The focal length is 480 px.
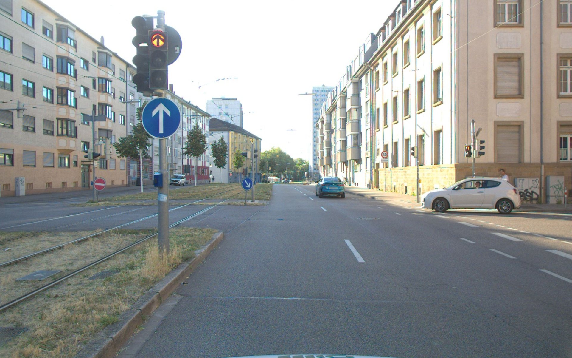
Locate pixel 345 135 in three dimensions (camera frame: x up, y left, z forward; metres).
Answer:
(5.03, -7.20, 63.34)

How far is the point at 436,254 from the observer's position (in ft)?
31.5

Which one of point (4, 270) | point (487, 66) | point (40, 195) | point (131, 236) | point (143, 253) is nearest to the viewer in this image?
point (4, 270)

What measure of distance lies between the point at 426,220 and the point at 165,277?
11.8 m

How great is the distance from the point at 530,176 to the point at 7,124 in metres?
36.2

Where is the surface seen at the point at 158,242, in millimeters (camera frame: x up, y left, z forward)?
(-1353, 2854, 10376)

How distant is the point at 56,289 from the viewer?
6107mm

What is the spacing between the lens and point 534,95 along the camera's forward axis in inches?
991

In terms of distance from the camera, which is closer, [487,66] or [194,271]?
[194,271]

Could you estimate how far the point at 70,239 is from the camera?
11.4m

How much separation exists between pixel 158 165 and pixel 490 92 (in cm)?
6296

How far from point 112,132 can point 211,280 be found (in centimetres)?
5605

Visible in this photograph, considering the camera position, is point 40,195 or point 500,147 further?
point 40,195

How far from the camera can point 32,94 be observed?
40656 mm

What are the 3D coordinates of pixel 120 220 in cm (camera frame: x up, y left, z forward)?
(-138, 560, 1585)

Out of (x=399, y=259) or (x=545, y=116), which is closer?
(x=399, y=259)

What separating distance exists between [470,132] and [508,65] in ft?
13.2

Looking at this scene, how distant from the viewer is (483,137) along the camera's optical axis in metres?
25.2

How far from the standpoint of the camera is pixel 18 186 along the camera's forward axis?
124 ft

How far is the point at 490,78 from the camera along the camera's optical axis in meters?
25.2

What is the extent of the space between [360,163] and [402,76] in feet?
61.1

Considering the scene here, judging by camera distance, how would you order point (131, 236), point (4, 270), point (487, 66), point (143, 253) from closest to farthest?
point (4, 270) → point (143, 253) → point (131, 236) → point (487, 66)

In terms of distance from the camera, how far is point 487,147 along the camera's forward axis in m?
25.2
